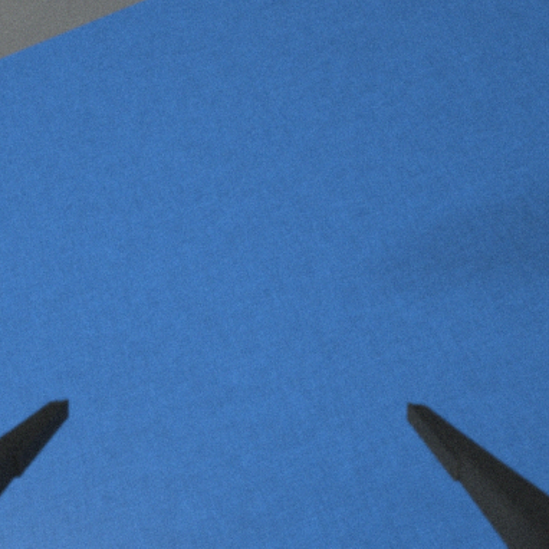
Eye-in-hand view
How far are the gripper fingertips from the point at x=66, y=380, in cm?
15.4 centimeters
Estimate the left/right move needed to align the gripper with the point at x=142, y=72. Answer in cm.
6.0 centimeters to the left
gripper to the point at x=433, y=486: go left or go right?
Right
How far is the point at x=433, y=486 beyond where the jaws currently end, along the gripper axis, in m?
0.077 meters
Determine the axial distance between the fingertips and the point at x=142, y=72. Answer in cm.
21.0 centimeters
